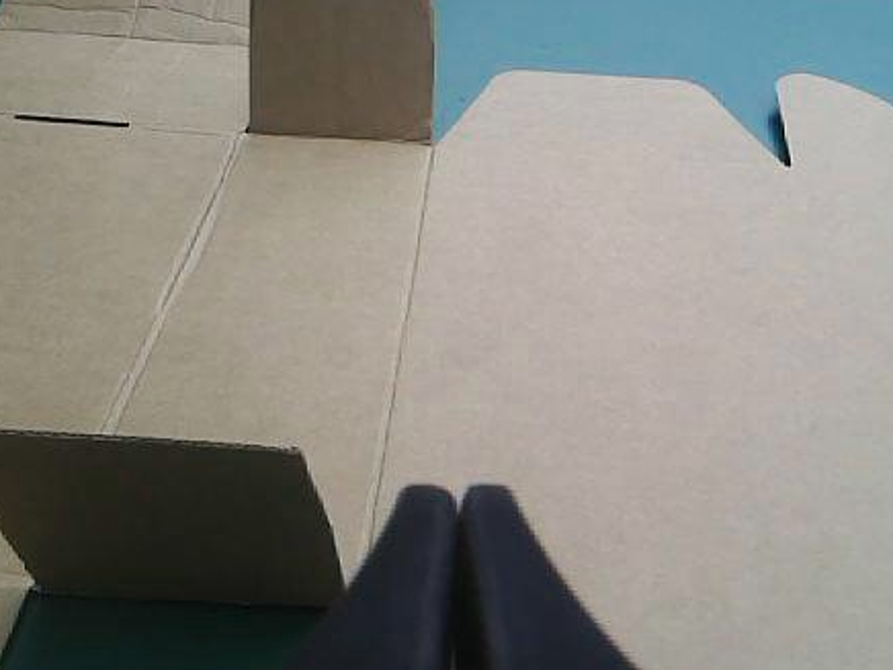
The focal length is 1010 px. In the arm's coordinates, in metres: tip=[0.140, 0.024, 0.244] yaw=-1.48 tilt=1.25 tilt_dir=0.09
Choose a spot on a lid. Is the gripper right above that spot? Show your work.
Lid: at (713, 318)
Spot straight below the gripper: below the picture
Gap right in the picture ≈ 0.116 m
Gap up in the picture ≈ 0.248 m
Picture right, in the arm's axes = (cos(yaw), sin(yaw)) = (cos(-1.48), sin(-1.48)) = (0.091, -0.996)
Picture up, in the arm's axes = (-sin(yaw), cos(yaw)) = (0.996, 0.091)
Move = gap right × picture right + gap up × picture up = 0.116 × (0.091, -0.996) + 0.248 × (0.996, 0.091) = (0.258, -0.093) m
Goal = tip + move = (0.140, 0.024) + (0.258, -0.093) = (0.398, -0.069) m
Distance to move = √(0.258² + (-0.093)²) = 0.274 m
Lined up (within 0.02 m)? 0.274 ≥ 0.02, so no
